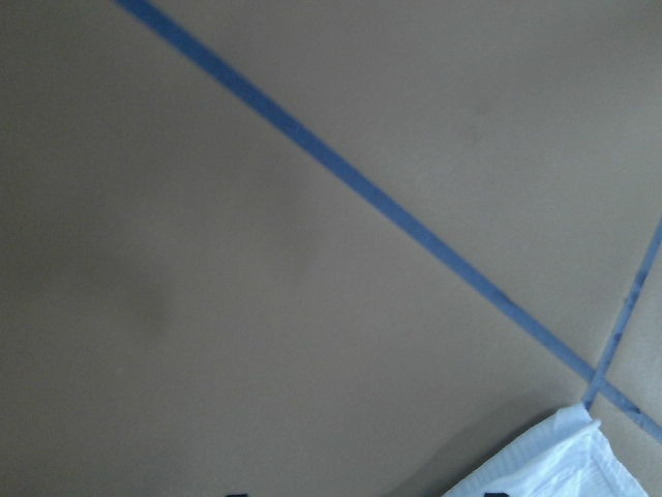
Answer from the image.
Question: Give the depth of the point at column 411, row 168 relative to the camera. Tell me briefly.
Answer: I'd estimate 24.2 centimeters.

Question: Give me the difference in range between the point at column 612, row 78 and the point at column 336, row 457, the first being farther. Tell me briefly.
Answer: Around 6.8 centimeters, I think.

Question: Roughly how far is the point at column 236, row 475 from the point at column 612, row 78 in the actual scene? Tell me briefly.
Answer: Best guess: 31.1 centimeters.

